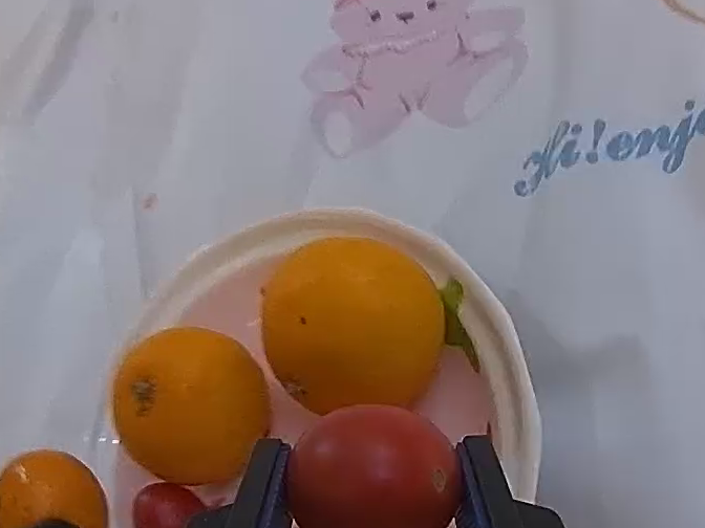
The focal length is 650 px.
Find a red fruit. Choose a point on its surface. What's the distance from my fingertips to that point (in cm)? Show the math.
Where the fingertips would meet: pixel (379, 472), depth ~ 12.9 cm
Red fruit: pixel (372, 474), depth ~ 10.3 cm
Ahead = object depth - fingertip depth = 10.3 - 12.9 = -2.6 cm
Right of the fingertips ~ -0.1 cm
Down from the fingertips ~ -0.7 cm
Straight-line distance = sqrt(ahead**2 + right**2 + down**2) = sqrt((-2.6)**2 + (-0.1)**2 + (-0.7)**2) = 2.7 cm
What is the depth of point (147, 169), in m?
0.34
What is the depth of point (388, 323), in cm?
19.6
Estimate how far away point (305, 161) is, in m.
0.29
